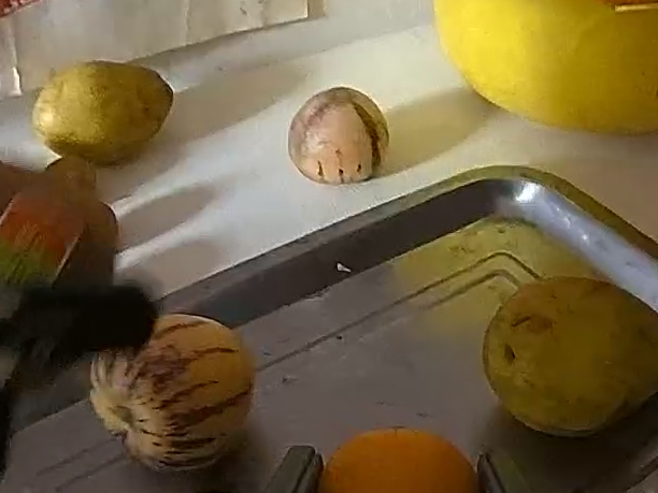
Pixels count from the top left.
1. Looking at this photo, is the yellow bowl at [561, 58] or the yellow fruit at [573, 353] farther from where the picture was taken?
The yellow bowl
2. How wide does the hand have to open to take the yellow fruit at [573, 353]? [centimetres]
5.5 cm
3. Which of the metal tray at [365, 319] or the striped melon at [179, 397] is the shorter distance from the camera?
The striped melon
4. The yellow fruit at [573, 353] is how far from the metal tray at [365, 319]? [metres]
0.102 m
